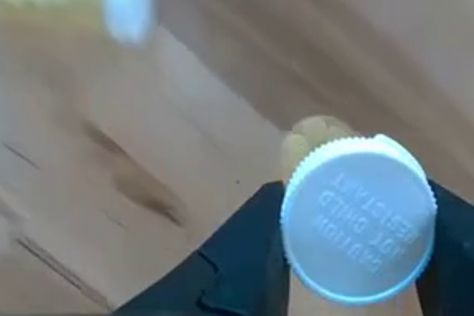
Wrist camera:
If arms enter from the left and right edges of the photo and the nearer arm always does the grasp, should the left arm take the white cap at [360, 201]? Answer in JSON.
Answer: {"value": "no"}
Would the white cap at [360, 201] survive a crop that discards the right half of the image? Answer in JSON.
Answer: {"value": "no"}
